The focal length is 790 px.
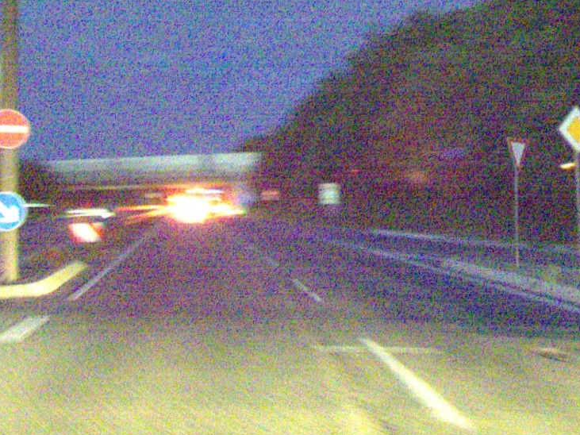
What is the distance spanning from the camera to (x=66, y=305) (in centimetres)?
1147

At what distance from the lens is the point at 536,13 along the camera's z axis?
38.8m

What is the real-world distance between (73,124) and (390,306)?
575 centimetres

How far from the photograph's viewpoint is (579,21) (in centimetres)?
4664

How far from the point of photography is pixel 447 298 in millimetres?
12888

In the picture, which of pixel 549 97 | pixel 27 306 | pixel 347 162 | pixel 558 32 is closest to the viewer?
pixel 27 306

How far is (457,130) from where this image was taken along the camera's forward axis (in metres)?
41.7

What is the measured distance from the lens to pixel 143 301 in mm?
11961

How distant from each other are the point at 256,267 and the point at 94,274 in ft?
13.6

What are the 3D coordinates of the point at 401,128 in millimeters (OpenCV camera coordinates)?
(6440, -4965, 45314)

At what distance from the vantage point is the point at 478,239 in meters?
36.0

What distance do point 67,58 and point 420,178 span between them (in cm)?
3508

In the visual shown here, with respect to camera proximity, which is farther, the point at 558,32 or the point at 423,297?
the point at 558,32

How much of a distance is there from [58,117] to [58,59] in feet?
2.88

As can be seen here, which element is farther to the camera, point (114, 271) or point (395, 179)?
point (395, 179)

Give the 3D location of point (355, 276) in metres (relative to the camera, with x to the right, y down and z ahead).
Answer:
(1.37, 1.20, 16.63)

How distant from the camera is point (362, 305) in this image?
12.0 m

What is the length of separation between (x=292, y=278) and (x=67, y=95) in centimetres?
595

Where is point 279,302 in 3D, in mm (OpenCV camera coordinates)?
(-145, 1230, 11926)

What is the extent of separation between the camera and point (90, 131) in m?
12.6

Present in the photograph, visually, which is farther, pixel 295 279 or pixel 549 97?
pixel 549 97

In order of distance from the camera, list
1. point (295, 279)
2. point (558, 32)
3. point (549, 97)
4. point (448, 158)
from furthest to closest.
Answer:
point (448, 158) → point (558, 32) → point (549, 97) → point (295, 279)

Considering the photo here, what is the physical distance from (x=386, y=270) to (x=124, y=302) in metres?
8.35
